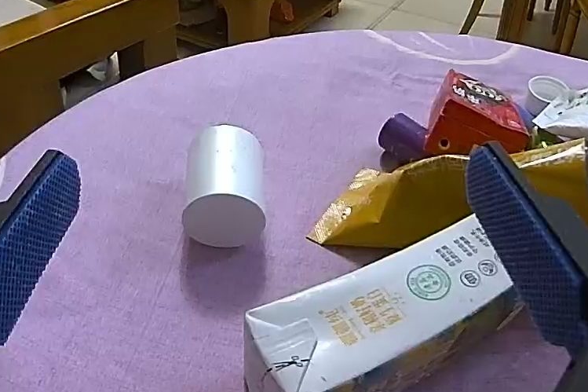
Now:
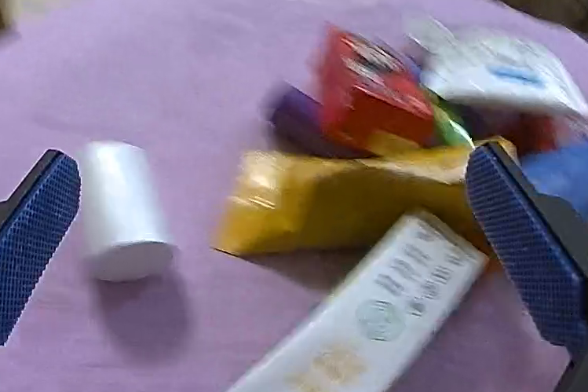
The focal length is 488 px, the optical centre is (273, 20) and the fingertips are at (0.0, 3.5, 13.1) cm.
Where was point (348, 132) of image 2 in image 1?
[448, 144]
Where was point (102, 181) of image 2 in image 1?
[217, 152]
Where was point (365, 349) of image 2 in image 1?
[407, 303]
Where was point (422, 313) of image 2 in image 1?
[475, 285]
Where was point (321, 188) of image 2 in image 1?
[407, 184]
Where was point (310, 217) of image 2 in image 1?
[395, 211]
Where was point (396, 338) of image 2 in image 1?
[440, 299]
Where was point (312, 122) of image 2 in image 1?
[417, 144]
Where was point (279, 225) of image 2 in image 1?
[366, 218]
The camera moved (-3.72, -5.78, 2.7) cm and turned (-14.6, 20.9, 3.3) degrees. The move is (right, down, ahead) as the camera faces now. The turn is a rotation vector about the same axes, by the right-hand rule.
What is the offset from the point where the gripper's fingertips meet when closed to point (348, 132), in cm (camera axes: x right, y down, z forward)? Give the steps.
Match in image 1: (448, 144)
Lens distortion: noticeable, but triangulation still works here
Without the rotation = (448, 144) rotated by (14.6, -20.9, -3.3) degrees = (263, 8)
Parallax in y = 8 - 132 = -124 px
Pixels from centre = 8 - 20 = -12 px
Depth = (focal length * move down - pixels from centre * move ahead) / parallax = (488 * (-5.78) - (-12) * 2.7) / (-124) = (-2820.64 - (-32.4)) / (-124) = -2788.24 / (-124) = 22.5 cm
Right of the camera ~ 3.6 cm
Down from the camera ~ 5.3 cm
From the fingertips = (right, down, depth) - fingertips = (3.6, 5.3, 22.5) - (0.0, 3.5, 13.1) = (3.6, 1.8, 9.4) cm
Between the fingers? no
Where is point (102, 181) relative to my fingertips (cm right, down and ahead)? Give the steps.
Match in image 1: (217, 152)
Lens distortion: noticeable, but triangulation still works here
Without the rotation = (217, 152) rotated by (14.6, -20.9, -3.3) degrees = (30, 39)
Parallax in y = 39 - 181 = -142 px
Pixels from centre = 39 - 20 = 19 px
Depth = (focal length * move down - pixels from centre * move ahead) / parallax = (488 * (-5.78) - 19 * 2.7) / (-142) = (-2820.64 - 51.3) / (-142) = -2871.94 / (-142) = 20.2 cm
Right of the camera ~ -7.7 cm
Down from the camera ~ 7.3 cm
From the fingertips = (right, down, depth) - fingertips = (-7.7, 7.3, 20.2) - (0.0, 3.5, 13.1) = (-7.7, 3.8, 7.1) cm
Between the fingers? no
